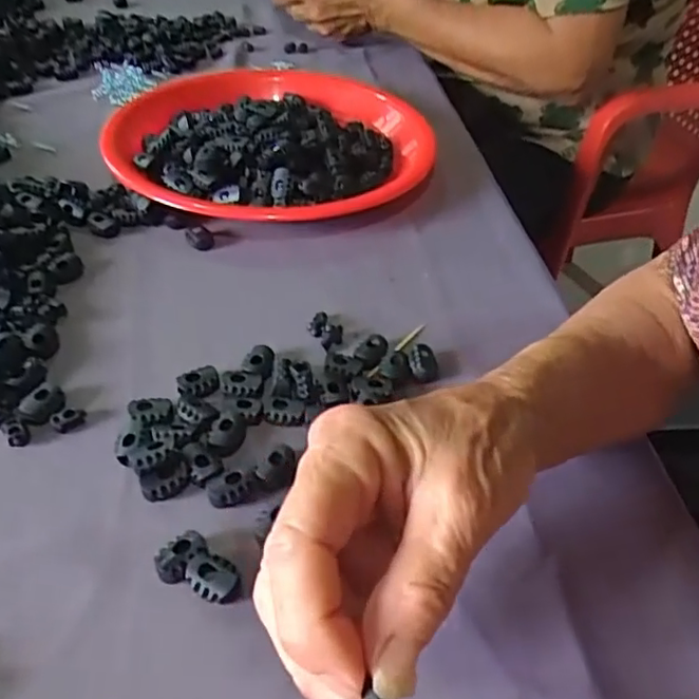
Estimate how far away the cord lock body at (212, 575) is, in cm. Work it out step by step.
Endpoints: (185, 578), (240, 578)
Actual size ≈ 2.3 cm
Size in pixels = 240 - 185 = 55 px
Focal length ≈ 650 px
Distance from the camera = focal length × actual size / size in pixels = 650 × 2.3 / 55 = 27.2 cm
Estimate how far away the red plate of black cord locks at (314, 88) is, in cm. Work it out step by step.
Endpoints: (99, 144), (437, 144)
Actual size ≈ 27.8 cm
Size in pixels = 437 - 99 = 338 px
Distance from the camera = focal length × actual size / size in pixels = 650 × 27.8 / 338 = 53.5 cm
